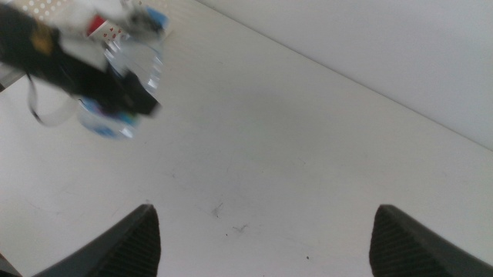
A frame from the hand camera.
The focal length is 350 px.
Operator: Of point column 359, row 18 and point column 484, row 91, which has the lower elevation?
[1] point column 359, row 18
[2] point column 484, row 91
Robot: 2
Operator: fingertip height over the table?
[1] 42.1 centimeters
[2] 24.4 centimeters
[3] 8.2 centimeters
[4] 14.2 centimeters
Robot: 1
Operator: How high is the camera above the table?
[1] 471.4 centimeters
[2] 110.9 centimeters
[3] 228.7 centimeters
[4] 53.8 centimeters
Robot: 4
